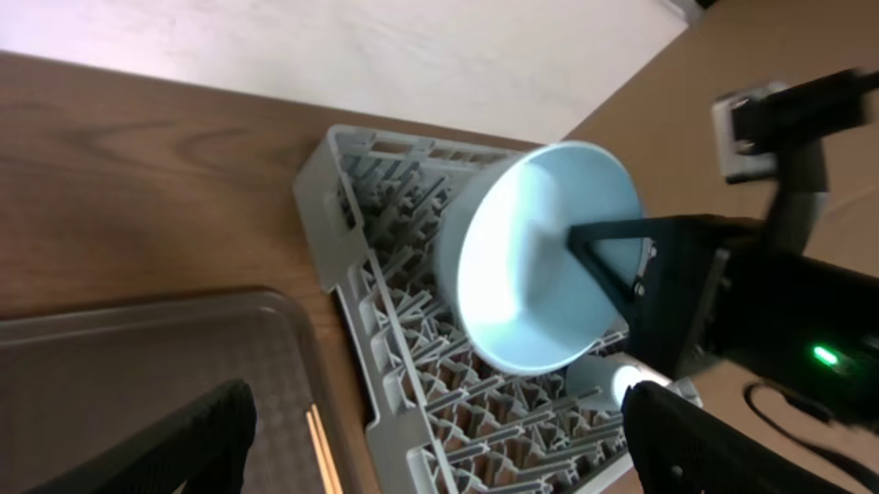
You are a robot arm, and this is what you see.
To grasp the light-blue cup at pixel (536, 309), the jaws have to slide right.
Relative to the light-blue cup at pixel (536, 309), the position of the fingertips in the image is lower.
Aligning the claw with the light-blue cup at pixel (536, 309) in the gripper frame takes 5.6 centimetres to the right and 7.9 centimetres down.
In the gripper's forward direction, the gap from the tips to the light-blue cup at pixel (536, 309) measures 15.4 centimetres.
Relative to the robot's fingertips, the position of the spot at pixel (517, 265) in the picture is higher.
